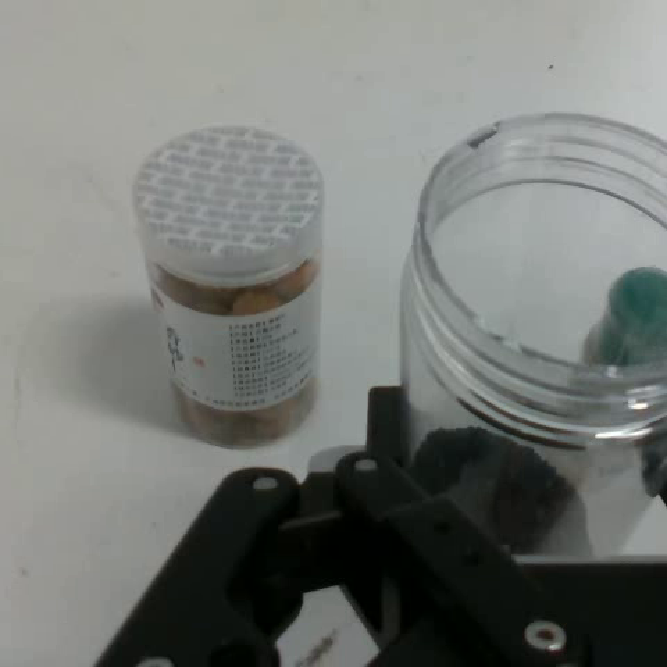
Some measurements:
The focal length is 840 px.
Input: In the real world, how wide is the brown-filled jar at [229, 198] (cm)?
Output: Roughly 5.9 centimeters.
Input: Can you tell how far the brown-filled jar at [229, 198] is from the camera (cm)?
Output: Maybe 28.4 centimeters.
